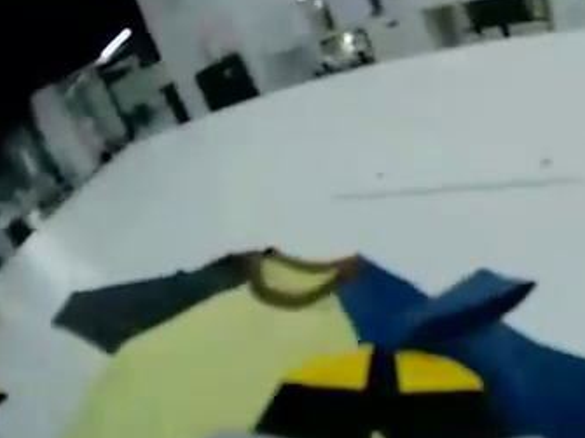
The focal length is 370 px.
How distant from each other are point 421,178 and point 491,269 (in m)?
0.172

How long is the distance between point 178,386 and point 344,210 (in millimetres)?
269

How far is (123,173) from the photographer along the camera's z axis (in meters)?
1.297

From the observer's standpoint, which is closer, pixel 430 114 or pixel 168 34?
pixel 430 114

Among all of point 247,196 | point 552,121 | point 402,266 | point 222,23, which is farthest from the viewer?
point 222,23

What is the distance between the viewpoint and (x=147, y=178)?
40.08 inches

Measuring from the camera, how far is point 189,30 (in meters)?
2.553

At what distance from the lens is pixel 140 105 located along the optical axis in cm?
528.6

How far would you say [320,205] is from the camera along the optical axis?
46.2cm

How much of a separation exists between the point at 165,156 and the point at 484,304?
111.5 centimetres

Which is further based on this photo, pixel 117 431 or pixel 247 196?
pixel 247 196

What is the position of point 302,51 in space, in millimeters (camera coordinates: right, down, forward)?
(45, -1399, 2859)

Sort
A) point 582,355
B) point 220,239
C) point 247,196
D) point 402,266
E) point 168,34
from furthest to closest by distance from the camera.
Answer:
point 168,34, point 247,196, point 220,239, point 402,266, point 582,355

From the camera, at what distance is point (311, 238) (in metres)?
0.412

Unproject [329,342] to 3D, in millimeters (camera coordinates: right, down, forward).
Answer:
(25, 98, 277)

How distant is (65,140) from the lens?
4761 mm

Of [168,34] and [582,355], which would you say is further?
[168,34]

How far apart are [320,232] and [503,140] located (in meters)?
0.252

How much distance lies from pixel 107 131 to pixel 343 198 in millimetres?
5807

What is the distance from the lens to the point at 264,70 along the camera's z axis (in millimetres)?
2594

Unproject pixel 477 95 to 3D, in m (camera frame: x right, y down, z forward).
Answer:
(0.301, -0.204, 0.523)

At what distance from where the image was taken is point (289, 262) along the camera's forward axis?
1.255 ft

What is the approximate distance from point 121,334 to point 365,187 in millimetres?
370
